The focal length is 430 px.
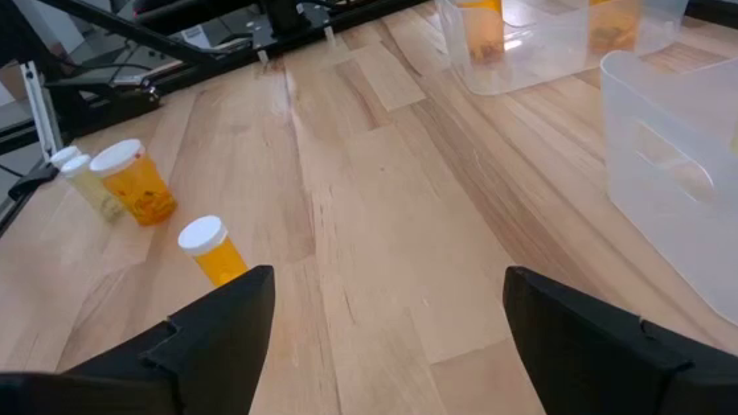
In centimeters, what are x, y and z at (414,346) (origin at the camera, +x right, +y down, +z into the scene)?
(2.3, 7.1, 21.8)

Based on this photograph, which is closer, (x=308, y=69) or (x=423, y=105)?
(x=423, y=105)

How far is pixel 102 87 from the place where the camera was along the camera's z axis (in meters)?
0.603

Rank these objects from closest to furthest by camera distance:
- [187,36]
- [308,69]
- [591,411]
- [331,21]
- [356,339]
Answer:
[591,411] < [356,339] < [308,69] < [331,21] < [187,36]

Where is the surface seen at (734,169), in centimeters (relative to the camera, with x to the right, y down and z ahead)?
(13.0, -1.3, 15.6)

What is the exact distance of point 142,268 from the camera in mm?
331

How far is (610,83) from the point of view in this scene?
0.712ft

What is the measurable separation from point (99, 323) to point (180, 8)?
584 mm

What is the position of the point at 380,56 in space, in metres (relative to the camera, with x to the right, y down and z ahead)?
(0.014, -0.190, 0.541)

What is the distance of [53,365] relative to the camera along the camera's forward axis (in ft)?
0.899

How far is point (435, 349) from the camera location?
21.4cm

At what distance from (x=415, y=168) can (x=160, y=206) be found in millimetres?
225

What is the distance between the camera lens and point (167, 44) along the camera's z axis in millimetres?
626

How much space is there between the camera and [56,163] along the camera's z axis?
15.35 inches

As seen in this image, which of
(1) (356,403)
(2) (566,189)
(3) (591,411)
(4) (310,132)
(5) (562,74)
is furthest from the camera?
(4) (310,132)

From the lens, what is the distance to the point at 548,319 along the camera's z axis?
0.288 feet

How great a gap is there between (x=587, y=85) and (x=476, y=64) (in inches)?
3.70

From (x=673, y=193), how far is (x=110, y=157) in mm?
384

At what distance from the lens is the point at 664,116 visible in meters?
0.183

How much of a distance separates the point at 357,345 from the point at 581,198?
16.2 cm

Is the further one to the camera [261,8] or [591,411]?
[261,8]

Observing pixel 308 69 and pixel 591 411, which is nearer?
pixel 591 411

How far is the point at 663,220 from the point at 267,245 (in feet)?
0.785
